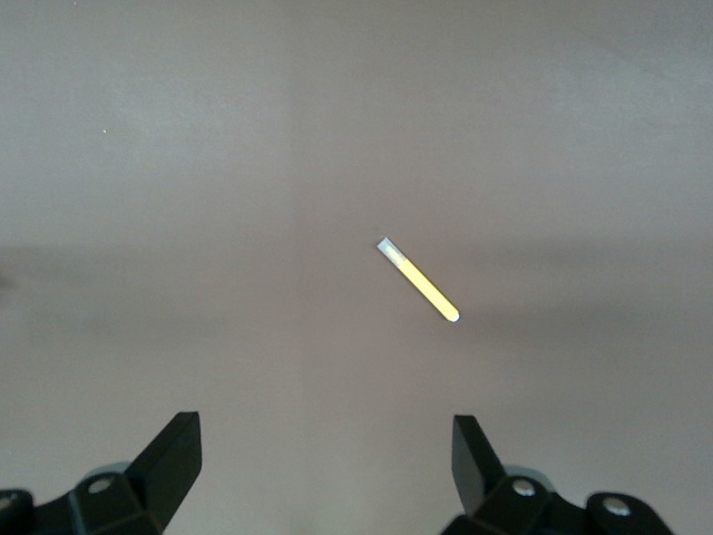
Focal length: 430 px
Determine whether the surface at 665,185 or the surface at 280,430 is closer to the camera.
Answer:
surface at 665,185
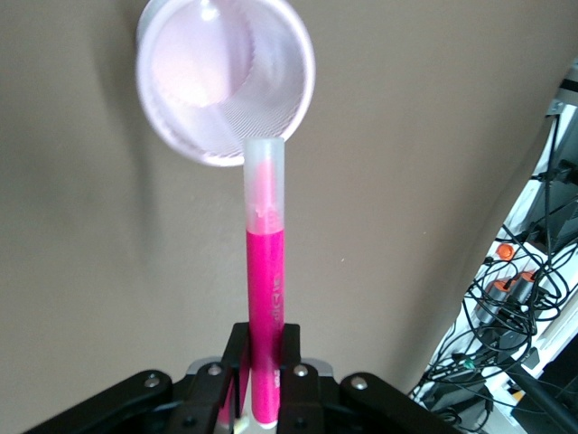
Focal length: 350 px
Determine whether the surface at 144,395 or the surface at 135,184 is closer to the camera.
Answer:
surface at 144,395
